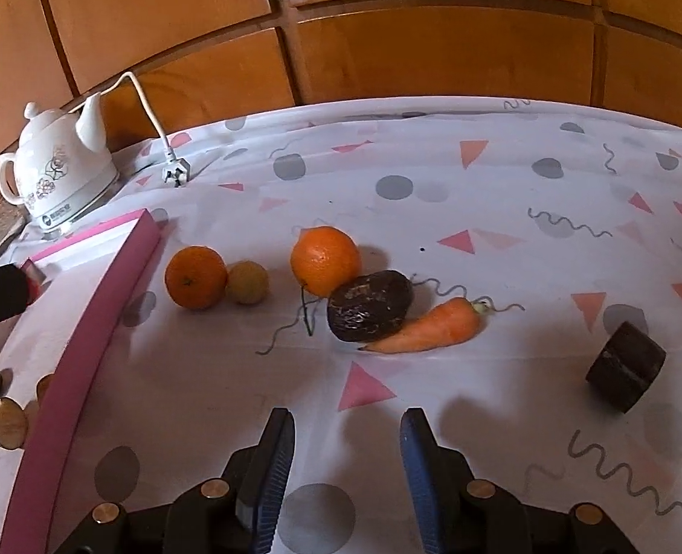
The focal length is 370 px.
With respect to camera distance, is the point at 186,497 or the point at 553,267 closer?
the point at 186,497

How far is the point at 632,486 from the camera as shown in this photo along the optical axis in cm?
10.0

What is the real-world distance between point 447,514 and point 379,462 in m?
0.07

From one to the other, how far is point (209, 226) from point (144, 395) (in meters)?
0.17

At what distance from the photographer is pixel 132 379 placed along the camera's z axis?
0.610 feet

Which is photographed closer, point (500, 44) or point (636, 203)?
point (636, 203)

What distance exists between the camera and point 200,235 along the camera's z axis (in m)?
0.29

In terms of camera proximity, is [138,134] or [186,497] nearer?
[186,497]

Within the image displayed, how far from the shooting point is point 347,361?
179mm

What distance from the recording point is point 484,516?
0.06 meters

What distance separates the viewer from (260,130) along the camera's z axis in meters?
0.44

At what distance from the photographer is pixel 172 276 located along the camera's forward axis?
0.21m

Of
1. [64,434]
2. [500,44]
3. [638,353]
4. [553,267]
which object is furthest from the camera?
[500,44]

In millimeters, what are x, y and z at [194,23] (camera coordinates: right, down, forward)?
(-192, -345, 383)

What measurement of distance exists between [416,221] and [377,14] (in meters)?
0.29

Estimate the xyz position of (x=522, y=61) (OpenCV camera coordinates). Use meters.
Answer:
(0.216, -0.270, 0.358)

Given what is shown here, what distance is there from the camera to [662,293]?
0.17m

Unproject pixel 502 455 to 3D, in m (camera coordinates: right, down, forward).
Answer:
(0.066, 0.071, 0.128)

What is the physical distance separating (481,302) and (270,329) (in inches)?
4.65

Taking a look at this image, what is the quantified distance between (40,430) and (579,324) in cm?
29.2

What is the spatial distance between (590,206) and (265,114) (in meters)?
0.38

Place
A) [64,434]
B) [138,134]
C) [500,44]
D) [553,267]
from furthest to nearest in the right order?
[138,134] > [500,44] > [553,267] > [64,434]

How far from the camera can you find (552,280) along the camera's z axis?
19.8 cm
